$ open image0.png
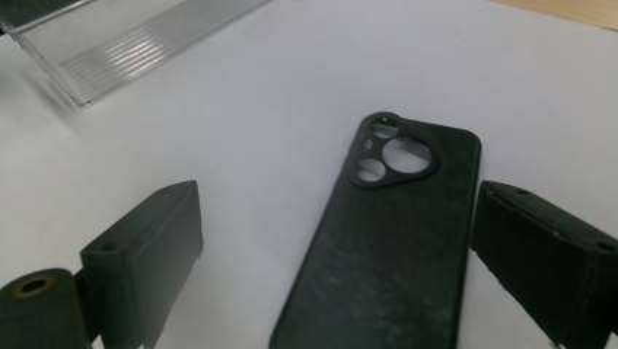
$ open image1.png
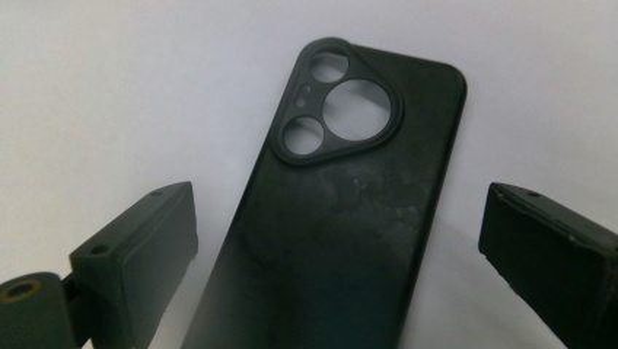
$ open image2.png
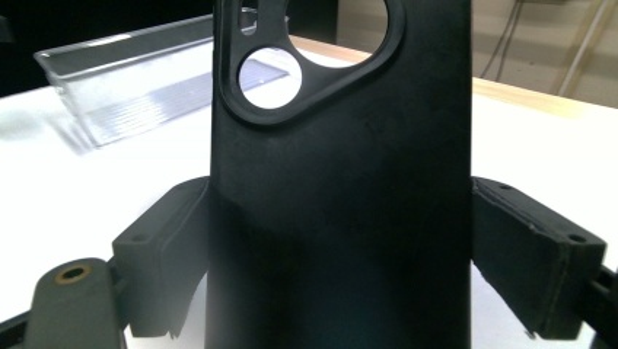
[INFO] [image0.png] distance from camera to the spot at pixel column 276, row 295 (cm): 16.7
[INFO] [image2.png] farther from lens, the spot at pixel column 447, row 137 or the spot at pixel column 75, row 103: spot at pixel column 75, row 103
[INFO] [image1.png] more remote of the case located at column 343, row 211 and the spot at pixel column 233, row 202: spot at pixel column 233, row 202
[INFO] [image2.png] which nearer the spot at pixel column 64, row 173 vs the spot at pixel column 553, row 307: spot at pixel column 553, row 307
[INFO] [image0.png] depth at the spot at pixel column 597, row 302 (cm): 6.1
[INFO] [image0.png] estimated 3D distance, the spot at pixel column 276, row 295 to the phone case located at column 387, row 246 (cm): 6.3
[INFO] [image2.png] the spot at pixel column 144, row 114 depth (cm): 32.3
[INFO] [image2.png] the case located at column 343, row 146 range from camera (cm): 7.7
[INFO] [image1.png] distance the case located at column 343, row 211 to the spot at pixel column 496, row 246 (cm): 5.6
